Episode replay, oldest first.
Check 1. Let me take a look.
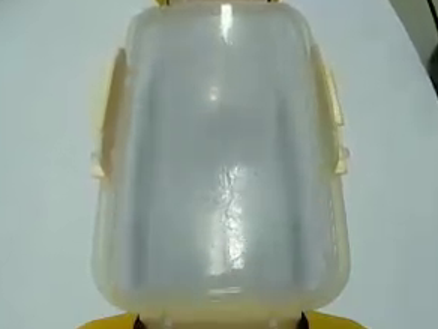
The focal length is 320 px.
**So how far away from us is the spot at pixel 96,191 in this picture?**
about 21.3 centimetres

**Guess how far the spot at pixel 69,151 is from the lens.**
about 22.6 centimetres

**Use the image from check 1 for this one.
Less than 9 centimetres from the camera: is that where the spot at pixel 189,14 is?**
no

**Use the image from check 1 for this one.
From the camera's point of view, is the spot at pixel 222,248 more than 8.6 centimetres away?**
yes

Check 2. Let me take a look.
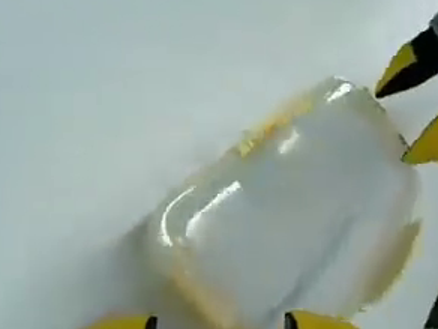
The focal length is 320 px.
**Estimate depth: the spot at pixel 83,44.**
about 21.8 centimetres

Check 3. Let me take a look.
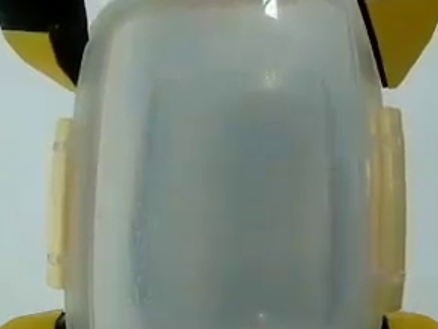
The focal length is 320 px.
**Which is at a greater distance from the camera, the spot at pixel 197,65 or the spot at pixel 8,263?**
the spot at pixel 8,263

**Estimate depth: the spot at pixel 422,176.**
about 14.5 centimetres

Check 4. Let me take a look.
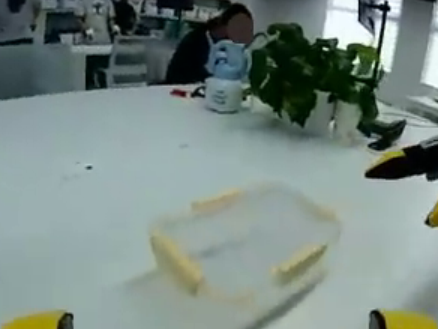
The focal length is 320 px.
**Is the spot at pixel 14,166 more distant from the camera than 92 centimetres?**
no

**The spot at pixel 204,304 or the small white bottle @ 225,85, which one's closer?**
the spot at pixel 204,304

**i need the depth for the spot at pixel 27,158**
about 49.8 centimetres

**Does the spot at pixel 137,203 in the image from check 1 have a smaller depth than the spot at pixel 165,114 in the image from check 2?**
yes

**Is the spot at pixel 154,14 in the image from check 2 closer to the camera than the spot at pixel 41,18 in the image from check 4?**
yes

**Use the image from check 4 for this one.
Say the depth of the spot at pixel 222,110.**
about 94.4 centimetres

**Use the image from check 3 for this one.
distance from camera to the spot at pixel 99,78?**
about 11.4 centimetres

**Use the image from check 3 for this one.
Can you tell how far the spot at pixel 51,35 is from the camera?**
about 8.7 centimetres

